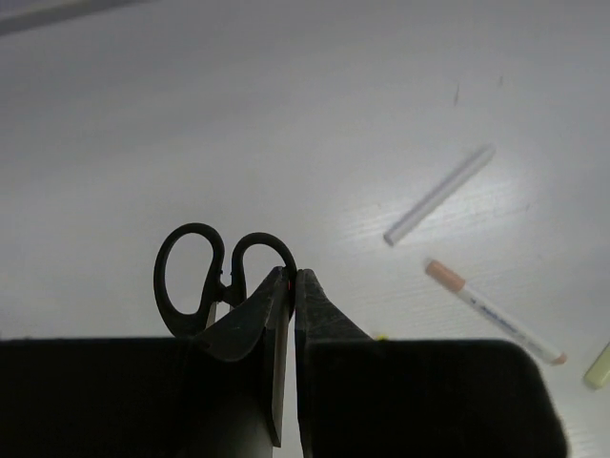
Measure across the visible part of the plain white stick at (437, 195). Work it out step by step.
Physical size ≈ 13.6 cm
Edge pixels: (386, 242), (493, 146)
Size in the image = √((493 - 386)² + (242 - 146)²) = 144 px
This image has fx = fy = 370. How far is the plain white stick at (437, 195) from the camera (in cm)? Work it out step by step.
Distance = focal length × physical size / size in the image = 370 × 13.6 / 144 = 34.9 cm
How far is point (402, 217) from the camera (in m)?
0.334
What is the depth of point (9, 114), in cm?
38.6
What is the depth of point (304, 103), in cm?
36.7
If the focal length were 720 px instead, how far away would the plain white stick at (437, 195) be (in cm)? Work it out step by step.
Distance = focal length × physical size / size in the image = 720 × 13.6 / 144 = 68.0 cm
